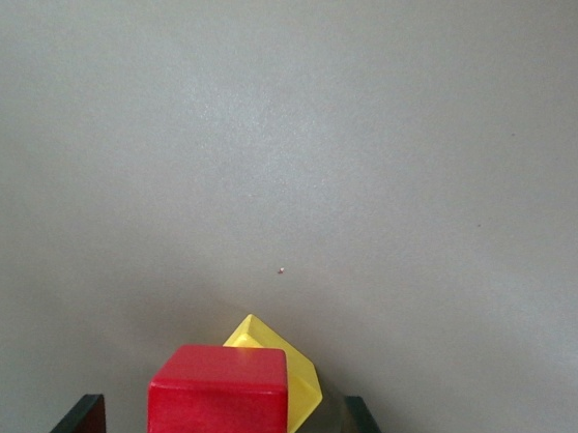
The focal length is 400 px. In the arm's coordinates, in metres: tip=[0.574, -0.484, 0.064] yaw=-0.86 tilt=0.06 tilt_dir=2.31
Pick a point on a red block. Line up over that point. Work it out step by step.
Red block: at (218, 421)
Going straight down, the gripper lands at: (224, 404)
Error right in the picture ~ 0.001 m
Error up in the picture ~ 0.007 m (as if seen from straight overhead; perspective puts the point's pixel below the landing spot)
Picture right, in the arm's axes = (cos(yaw), sin(yaw)) = (cos(-0.86), sin(-0.86)) = (0.652, -0.758)
Picture up, in the arm's axes = (-sin(yaw), cos(yaw)) = (0.758, 0.652)
Move = error right * picture right + error up * picture up = 0.001 * (0.652, -0.758) + 0.007 * (0.758, 0.652) = (0.006, 0.004) m
Target = tip + move = (0.574, -0.484) + (0.006, 0.004) = (0.580, -0.480) m
Length of the move = sqrt(0.006**2 + 0.004**2) = 0.007 m
Lined up before the move (within 0.02 m)? 0.007 < 0.02, so yes
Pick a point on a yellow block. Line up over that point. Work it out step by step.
Yellow block: at (302, 388)
Going straight down, the gripper lands at: (224, 404)
Error right in the picture ~ 0.033 m
Error up in the picture ~ -0.005 m (as if seen from straight overhead; perspective puts the point's pixel above the landing spot)
Picture right, in the arm's axes = (cos(yaw), sin(yaw)) = (cos(-0.86), sin(-0.86)) = (0.652, -0.758)
Picture up, in the arm's axes = (-sin(yaw), cos(yaw)) = (0.758, 0.652)
Move = error right * picture right + error up * picture up = 0.033 * (0.652, -0.758) + (-0.005) * (0.758, 0.652) = (0.018, -0.028) m
Target = tip + move = (0.574, -0.484) + (0.018, -0.028) = (0.592, -0.512) m
Length of the move = sqrt(0.018**2 + (-0.028)**2) = 0.033 m
Lined up before the move (within 0.02 m)? 0.033 >= 0.02, so no
